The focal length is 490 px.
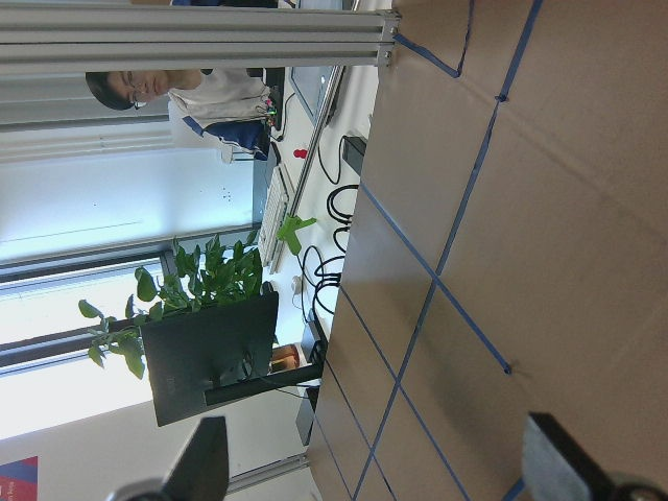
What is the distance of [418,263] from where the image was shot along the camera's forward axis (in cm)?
68.9

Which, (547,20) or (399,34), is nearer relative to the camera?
(547,20)

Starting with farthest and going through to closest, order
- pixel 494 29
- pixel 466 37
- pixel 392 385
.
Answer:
pixel 392 385
pixel 466 37
pixel 494 29

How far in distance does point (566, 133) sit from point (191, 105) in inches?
56.27

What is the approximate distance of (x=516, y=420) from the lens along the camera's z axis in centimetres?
55.6

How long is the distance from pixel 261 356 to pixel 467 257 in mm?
850

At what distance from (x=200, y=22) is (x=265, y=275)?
1.309 metres

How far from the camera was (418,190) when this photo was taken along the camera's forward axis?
0.658m

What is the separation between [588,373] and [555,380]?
4.4cm

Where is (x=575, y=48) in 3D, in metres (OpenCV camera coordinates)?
(0.202, -0.170, 0.407)

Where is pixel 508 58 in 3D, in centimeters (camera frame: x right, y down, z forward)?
(16.9, -18.8, 47.5)

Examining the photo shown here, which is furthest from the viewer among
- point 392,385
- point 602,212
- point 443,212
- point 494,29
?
point 392,385

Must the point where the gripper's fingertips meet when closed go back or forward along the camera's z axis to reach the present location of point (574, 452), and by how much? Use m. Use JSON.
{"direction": "back", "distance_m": 0.041}

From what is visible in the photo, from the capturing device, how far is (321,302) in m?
1.155

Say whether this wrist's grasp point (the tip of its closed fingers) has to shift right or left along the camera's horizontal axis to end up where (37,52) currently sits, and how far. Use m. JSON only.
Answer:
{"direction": "left", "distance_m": 0.309}

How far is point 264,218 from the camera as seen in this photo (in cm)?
159.8

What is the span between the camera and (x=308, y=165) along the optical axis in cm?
104.0

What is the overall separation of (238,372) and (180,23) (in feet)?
3.213

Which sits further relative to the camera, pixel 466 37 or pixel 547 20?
pixel 466 37

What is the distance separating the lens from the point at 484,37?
1.636ft

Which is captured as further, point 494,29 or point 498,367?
point 498,367

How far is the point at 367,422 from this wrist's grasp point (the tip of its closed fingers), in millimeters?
841

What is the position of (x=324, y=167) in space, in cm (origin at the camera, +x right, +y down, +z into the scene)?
(-2.8, -19.0, 111.0)

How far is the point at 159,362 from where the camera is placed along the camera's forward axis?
1140mm

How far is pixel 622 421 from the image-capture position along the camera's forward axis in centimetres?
42.8

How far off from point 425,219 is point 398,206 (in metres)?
0.068

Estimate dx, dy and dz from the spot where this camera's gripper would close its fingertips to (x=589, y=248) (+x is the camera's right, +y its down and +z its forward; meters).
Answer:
(0.212, -0.059, 0.268)
